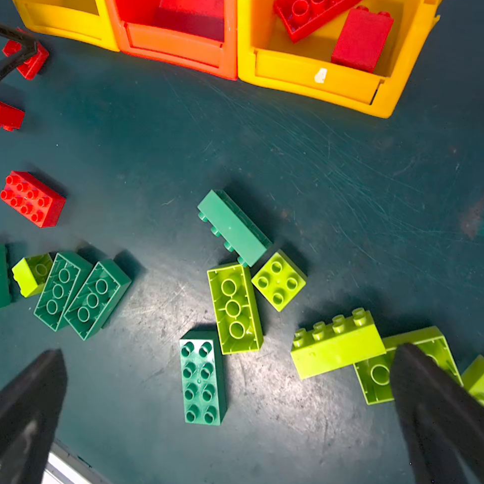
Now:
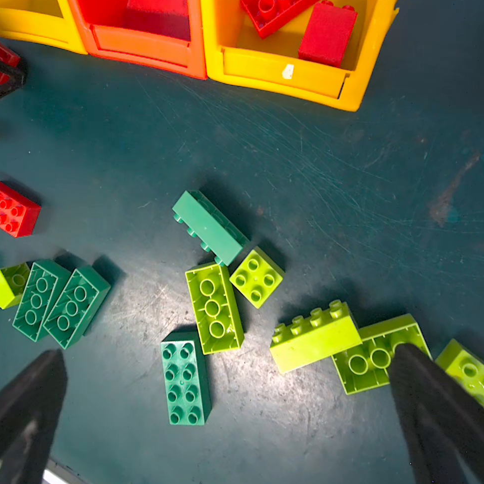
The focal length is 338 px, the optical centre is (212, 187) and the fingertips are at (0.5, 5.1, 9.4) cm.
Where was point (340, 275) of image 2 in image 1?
[364, 283]
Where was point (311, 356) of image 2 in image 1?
[333, 363]
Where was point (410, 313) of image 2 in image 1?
[436, 326]
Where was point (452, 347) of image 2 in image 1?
[479, 364]
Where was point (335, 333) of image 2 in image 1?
[357, 341]
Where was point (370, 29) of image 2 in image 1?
[408, 36]
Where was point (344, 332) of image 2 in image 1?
[368, 341]
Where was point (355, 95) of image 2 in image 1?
[389, 102]
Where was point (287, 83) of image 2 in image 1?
[319, 87]
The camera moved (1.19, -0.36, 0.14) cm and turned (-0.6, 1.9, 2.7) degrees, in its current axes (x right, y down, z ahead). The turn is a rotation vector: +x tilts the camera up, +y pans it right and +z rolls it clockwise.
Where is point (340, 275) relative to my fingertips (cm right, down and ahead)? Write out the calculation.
Same point in image 1: (364, 283)
Lens distortion: small, but non-square pixels can throw off triangulation
Depth by eye ≈ 27.2 cm
Right of the camera ≈ 10.3 cm
Down from the camera ≈ 6.6 cm
From the fingertips = (right, down, depth) - fingertips = (10.3, 6.6, 27.2) - (0.5, 5.1, 9.4) = (9.8, 1.5, 17.8) cm
Is that point where the fingertips would close? no
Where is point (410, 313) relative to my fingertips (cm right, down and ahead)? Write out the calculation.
Same point in image 1: (436, 326)
Lens distortion: small
With the camera's turn undone = (436, 326) rotated by (0.6, -1.9, -2.7) degrees = (425, 309)
Disparity in x = 425 - 410 = 15 px
Pixels from centre = 425 - 212 = 213 px
Depth = (focal length × move right - pixels from centre × move ahead) / disparity = (338 × 1.19 - 213 × 0.14) / 15 = (402.22 - 29.82) / 15 = 372.4 / 15 = 24.8 cm
Right of the camera ≈ 14.5 cm
Down from the camera ≈ 8.7 cm
From the fingertips = (right, down, depth) - fingertips = (14.5, 8.7, 24.8) - (0.5, 5.1, 9.4) = (14.0, 3.6, 15.4) cm
Is that point where the fingertips would close? no
